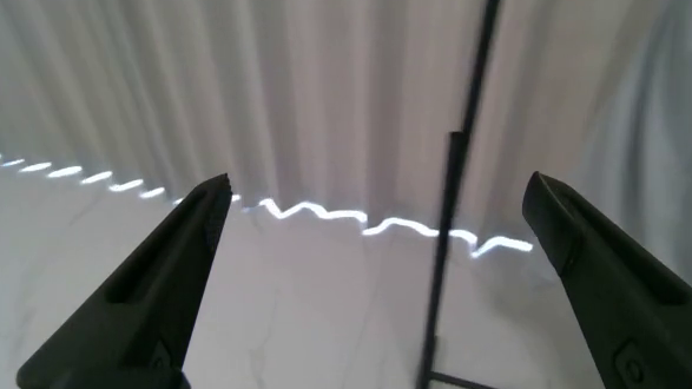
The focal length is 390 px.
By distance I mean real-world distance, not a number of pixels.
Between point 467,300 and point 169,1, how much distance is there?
139.8cm

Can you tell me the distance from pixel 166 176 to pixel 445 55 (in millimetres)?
1268

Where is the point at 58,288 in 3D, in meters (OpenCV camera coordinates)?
(-1.010, 0.330, 1.322)

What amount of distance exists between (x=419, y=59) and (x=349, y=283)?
77.4 cm

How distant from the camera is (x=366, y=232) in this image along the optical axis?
152.2cm

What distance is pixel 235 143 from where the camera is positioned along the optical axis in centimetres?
152.2

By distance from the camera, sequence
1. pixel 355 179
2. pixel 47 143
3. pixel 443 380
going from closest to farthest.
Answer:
pixel 443 380 → pixel 355 179 → pixel 47 143

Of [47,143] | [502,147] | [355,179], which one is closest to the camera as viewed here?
[502,147]

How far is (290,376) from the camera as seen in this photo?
3.458ft

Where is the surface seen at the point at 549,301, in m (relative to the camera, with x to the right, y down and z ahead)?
(0.667, 0.350, 1.235)

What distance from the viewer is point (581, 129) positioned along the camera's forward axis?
1143 mm

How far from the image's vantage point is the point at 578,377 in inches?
40.28

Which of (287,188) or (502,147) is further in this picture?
(287,188)

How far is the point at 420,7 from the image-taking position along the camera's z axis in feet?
3.657

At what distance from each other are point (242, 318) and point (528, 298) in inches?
36.80

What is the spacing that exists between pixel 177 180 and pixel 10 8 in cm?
88.4

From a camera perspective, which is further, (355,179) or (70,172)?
(70,172)

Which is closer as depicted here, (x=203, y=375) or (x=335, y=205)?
(x=203, y=375)

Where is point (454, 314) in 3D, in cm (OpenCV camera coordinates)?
(34.7, 38.4, 121.3)

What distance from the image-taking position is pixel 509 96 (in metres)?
1.140

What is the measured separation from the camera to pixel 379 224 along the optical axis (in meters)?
1.568

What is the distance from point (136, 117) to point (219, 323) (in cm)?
92.6

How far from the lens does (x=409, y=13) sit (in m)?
1.135
